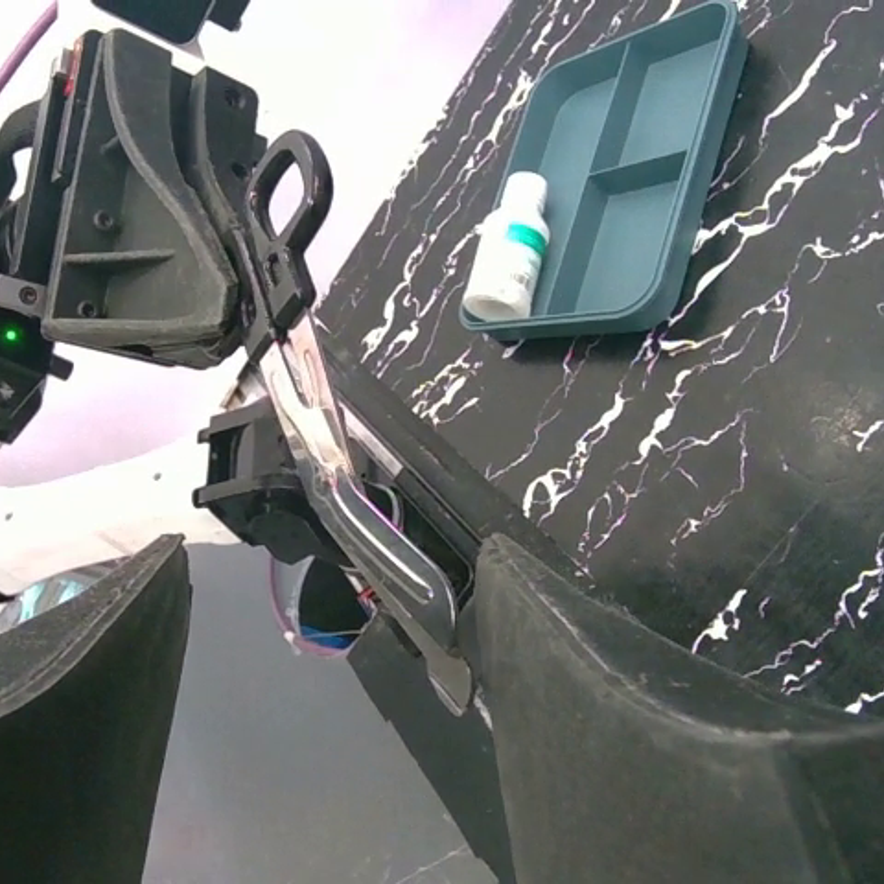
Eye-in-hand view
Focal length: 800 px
Input: Find the true width of the white bottle located at (x=514, y=234). Answer in cm. Roughly is fine.
Output: 4 centimetres
Input: the depth at the dark teal divided plastic tray located at (x=628, y=105)? Answer in cm. Roughly is fine.
Output: Maybe 54 centimetres.
